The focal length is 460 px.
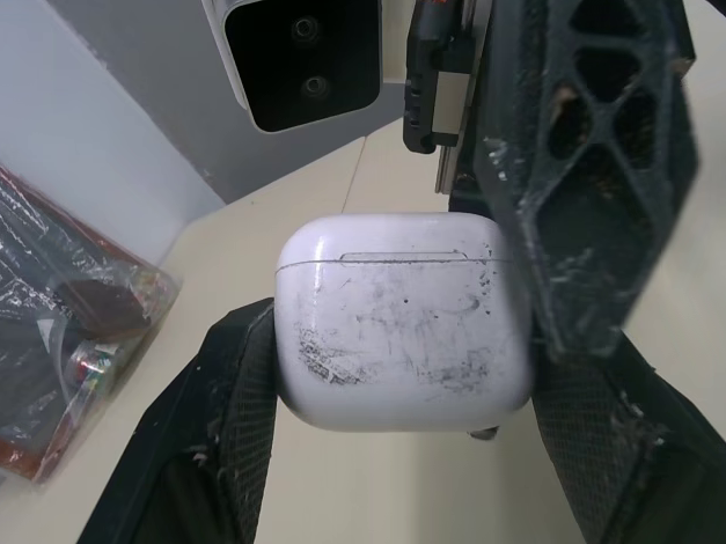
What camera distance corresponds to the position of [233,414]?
0.064 metres

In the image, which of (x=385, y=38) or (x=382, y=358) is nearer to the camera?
(x=382, y=358)

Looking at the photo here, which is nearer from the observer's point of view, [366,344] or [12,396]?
[366,344]

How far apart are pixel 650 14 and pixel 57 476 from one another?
584 millimetres

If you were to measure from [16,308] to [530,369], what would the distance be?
564 millimetres

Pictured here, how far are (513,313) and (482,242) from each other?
0.044 ft

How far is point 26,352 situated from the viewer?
0.475 metres

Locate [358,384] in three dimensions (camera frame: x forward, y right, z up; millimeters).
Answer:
(77, -1, -19)

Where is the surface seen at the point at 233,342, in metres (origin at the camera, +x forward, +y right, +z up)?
(0.074, -0.021, -0.011)

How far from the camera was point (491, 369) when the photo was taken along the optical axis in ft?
0.251

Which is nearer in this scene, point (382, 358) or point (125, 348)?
point (382, 358)

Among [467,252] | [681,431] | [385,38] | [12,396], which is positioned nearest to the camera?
[681,431]

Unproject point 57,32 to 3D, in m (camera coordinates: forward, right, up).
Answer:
(0.733, -0.494, 0.386)

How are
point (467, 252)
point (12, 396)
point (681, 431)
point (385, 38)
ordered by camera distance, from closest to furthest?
1. point (681, 431)
2. point (467, 252)
3. point (385, 38)
4. point (12, 396)

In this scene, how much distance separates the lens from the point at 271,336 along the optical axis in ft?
0.280

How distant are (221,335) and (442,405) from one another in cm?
3.9

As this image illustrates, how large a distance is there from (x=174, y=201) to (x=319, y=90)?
2.562 ft

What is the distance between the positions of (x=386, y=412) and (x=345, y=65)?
0.327 ft

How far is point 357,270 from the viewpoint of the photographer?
0.263ft

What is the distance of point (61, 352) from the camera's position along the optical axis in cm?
49.6

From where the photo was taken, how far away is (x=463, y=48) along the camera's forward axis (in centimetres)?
10.0

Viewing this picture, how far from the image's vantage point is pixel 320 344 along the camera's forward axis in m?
0.078

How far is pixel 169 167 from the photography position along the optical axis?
851mm
